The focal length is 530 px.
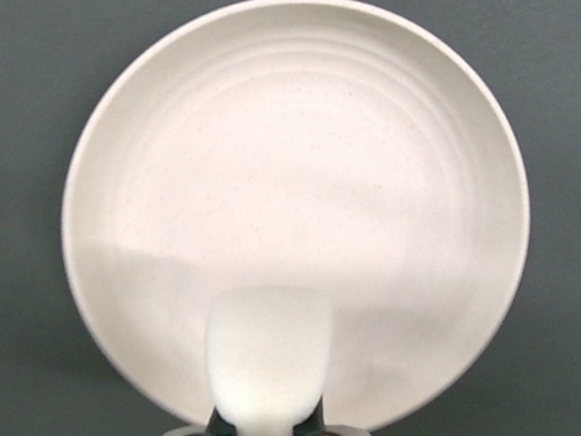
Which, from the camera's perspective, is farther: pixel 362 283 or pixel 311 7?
pixel 362 283

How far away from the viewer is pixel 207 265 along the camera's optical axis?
24.7cm

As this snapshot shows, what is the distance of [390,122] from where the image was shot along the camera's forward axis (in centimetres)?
23.4

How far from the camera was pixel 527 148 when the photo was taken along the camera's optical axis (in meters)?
0.246

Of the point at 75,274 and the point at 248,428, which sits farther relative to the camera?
the point at 75,274

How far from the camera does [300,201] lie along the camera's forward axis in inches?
9.53

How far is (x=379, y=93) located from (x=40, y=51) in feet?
0.472

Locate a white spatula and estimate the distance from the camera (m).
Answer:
[265, 373], 0.138 m

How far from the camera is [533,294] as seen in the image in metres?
0.267

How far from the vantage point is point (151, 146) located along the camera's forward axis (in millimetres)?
226

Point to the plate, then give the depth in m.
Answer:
(297, 168), 0.238 m

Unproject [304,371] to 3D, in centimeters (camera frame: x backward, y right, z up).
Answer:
(-14.1, 0.4, -4.1)

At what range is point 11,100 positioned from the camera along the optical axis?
0.229 meters

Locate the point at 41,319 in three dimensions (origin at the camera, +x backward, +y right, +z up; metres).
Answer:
(-0.257, -0.119, -0.049)

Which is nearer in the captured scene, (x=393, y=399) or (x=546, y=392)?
(x=393, y=399)

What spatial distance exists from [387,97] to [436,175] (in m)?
0.042

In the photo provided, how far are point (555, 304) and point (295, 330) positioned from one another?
0.596ft

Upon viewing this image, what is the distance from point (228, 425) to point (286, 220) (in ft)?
0.408

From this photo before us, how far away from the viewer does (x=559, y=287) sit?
10.53 inches
